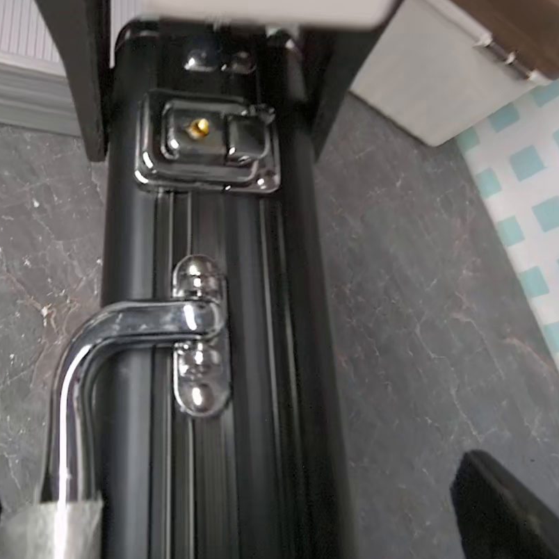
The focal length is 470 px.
- What width must the gripper clear to close on the chrome latch at column 209, row 138 (m)?
- 0.027 metres.
- So how long's the chrome latch at column 209, row 138 (m)?
- 0.038 metres.
- What's the distance from my viewpoint to the taped chrome handle at column 140, row 324 (m)?
- 0.104 metres.
